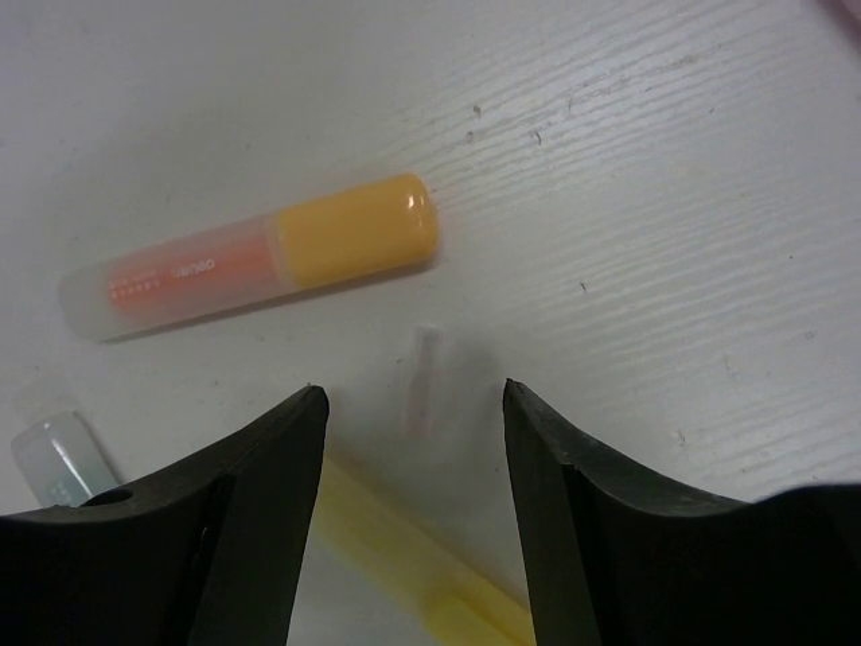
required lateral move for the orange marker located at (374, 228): left
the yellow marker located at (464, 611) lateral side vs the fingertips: right
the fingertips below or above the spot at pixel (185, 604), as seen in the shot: above
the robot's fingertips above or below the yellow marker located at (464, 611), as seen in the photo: above
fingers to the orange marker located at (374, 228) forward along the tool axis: 29 millimeters
